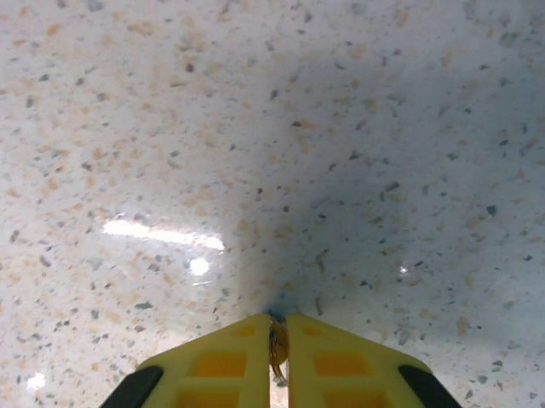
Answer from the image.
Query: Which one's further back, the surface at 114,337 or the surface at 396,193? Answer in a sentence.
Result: Between the surface at 114,337 and the surface at 396,193, the one lying at greater depth is the surface at 114,337.
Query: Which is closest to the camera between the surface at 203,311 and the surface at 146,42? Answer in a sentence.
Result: The nearer to the camera, of the surface at 203,311 and the surface at 146,42, is the surface at 146,42.
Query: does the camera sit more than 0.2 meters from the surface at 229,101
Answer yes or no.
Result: no
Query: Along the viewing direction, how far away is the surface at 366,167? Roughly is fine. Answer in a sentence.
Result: In camera coordinates, the surface at 366,167 has a depth of 0.09 meters.
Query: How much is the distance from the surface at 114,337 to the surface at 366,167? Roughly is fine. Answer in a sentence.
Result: The straight-line distance between the surface at 114,337 and the surface at 366,167 is 0.10 meters.
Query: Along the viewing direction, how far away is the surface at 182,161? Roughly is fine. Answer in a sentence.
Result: The surface at 182,161 appears at a camera distance of 0.09 meters.
